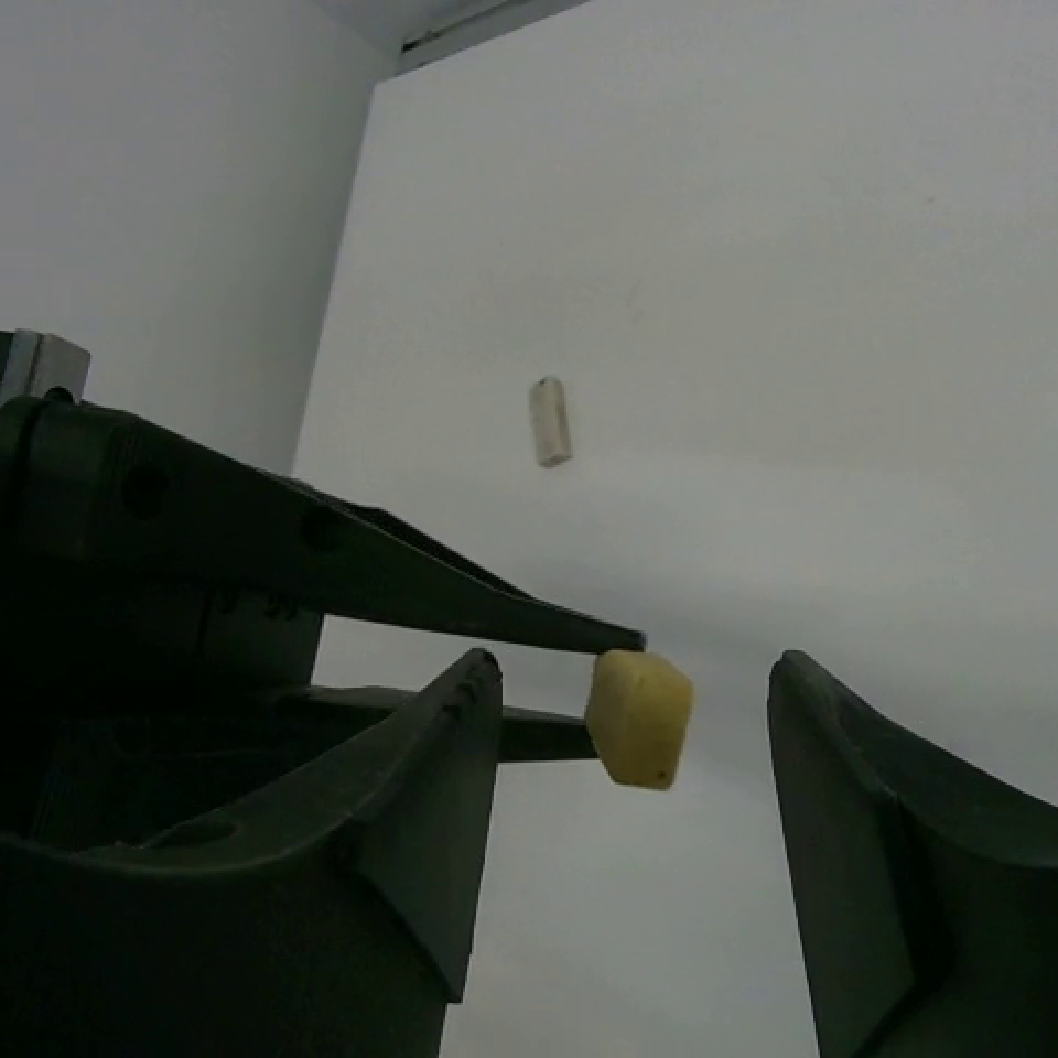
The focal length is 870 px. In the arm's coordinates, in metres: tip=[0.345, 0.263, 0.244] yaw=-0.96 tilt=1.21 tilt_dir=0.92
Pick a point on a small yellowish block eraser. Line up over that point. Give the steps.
Small yellowish block eraser: pixel (642, 695)
Going straight down, the gripper lands at: (1043, 720)
Error right in the image ≈ -0.009 m
Error up in the image ≈ -0.002 m
Image right, in the arm's axes = (cos(yaw), sin(yaw)) = (cos(-0.96), sin(-0.96)) = (0.574, -0.819)
Image up, in the arm's axes = (-sin(yaw), cos(yaw)) = (0.819, 0.574)
Move = error right × image right + error up × image up = -0.009 × (0.574, -0.819) + (-0.002) × (0.819, 0.574) = (-0.007, 0.006) m
New position = tip + move = (0.345, 0.263) + (-0.007, 0.006) = (0.338, 0.269) m
Distance to move = √((-0.007)² + 0.006²) = 0.009 m
Lined up already (within 0.02 m)? 0.009 < 0.02, so yes
